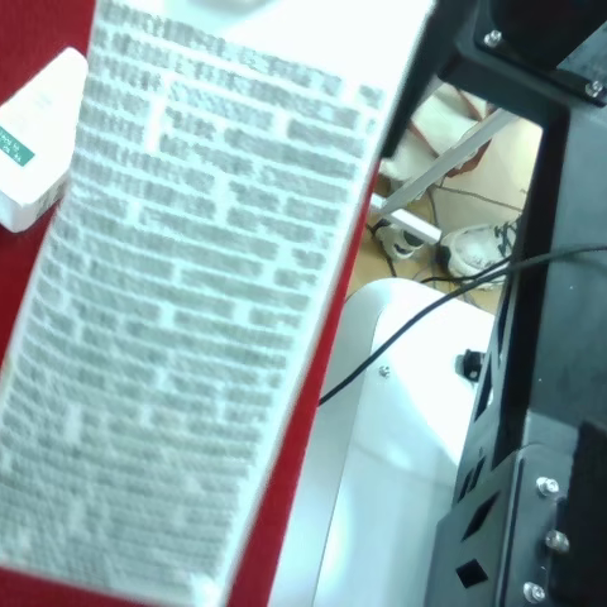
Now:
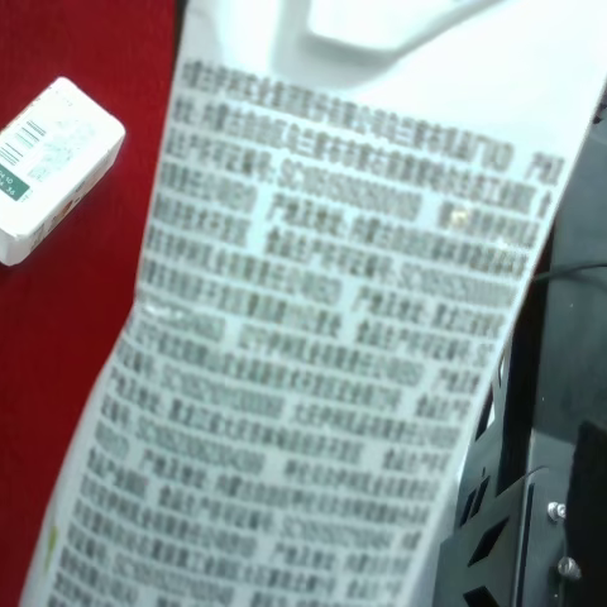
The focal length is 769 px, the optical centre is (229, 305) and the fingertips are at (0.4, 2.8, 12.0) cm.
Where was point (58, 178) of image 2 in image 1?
[62, 147]
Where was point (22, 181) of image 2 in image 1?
[27, 149]
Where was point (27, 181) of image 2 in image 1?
[32, 149]
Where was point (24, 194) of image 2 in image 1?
[30, 161]
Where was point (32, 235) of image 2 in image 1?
[37, 203]
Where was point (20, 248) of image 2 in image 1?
[26, 215]
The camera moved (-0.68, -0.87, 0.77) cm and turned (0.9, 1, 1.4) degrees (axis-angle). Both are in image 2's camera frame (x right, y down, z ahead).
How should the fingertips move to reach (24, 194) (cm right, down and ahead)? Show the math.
Same point in image 1: (30, 161)
Lens distortion: small
Without the rotation = (30, 161) rotated by (-0.9, -1, -1.4) degrees = (13, 178)
Parallax in y = 178 − 194 = -16 px
Pixels from centre = 178 − 305 = -127 px
Depth = (focal length × move down − pixels from centre × move ahead) / parallax = (769 × (-0.87) − (-127) × 0.77) / (-16) = (-669.03 − (-97.79)) / (-16) = -571.24 / (-16) = 35.7 cm
Right of the camera = (x − centre x) × depth / focal length = (24 − 229) × 35.7 / 769 = -9.5 cm
Down from the camera = (y − centre y) × depth / focal length = (194 − 305) × 35.7 / 769 = -5.2 cm
From the fingertips = (right, down, depth) − fingertips = (-9.5, -5.2, 35.7) − (0.4, 2.8, 12.0) = (-9.9, -8.0, 23.7) cm
If I closed now, would that point be between the fingertips? no
